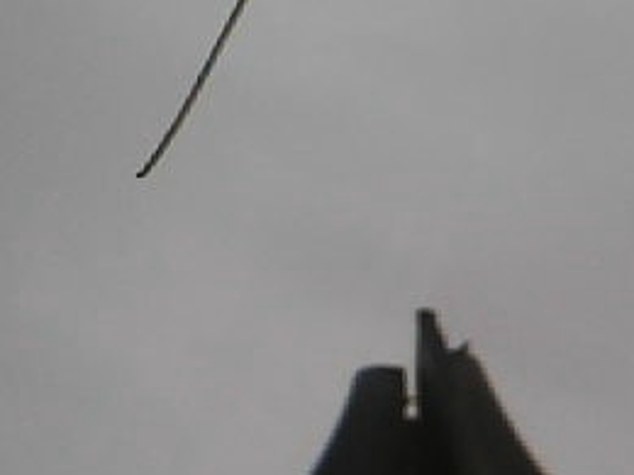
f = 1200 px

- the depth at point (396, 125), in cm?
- 37.3 cm.
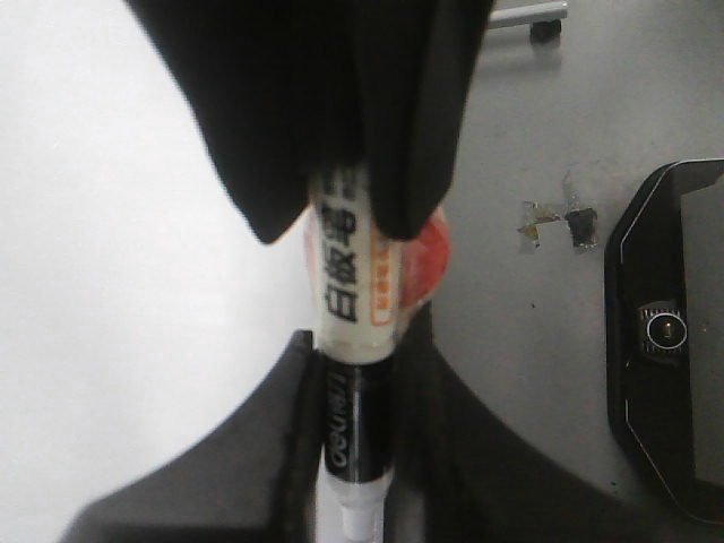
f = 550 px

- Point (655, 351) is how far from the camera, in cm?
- 81.1 cm.
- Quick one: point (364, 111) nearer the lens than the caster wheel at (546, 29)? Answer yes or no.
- Yes.
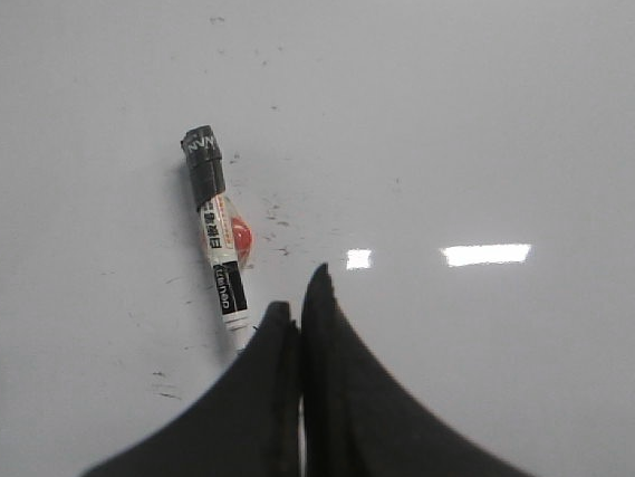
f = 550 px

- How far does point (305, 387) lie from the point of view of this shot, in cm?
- 11.3 cm.
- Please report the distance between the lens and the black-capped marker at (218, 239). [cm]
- 30.8 cm.
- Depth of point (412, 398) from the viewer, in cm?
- 8.3 cm.
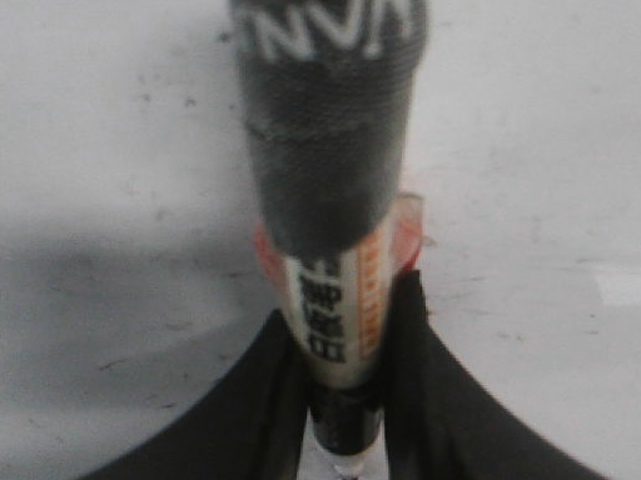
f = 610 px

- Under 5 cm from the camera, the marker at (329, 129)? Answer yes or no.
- No.
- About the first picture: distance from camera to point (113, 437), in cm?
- 43.0 cm.
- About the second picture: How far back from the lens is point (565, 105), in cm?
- 102.7 cm.
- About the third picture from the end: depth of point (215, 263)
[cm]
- 31.9 cm.
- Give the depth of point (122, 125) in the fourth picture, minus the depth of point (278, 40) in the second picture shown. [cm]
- 3.6 cm.
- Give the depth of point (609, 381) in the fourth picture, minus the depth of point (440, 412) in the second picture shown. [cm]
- 3.7 cm.
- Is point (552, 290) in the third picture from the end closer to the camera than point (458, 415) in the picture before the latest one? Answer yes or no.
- No.
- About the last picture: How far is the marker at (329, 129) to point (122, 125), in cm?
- 4.5 cm.
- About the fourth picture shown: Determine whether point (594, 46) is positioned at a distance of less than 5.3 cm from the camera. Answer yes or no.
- No.
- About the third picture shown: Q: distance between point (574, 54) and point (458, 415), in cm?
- 23.6 cm.
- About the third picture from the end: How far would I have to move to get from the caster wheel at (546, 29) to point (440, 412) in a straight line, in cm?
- 111.9 cm.
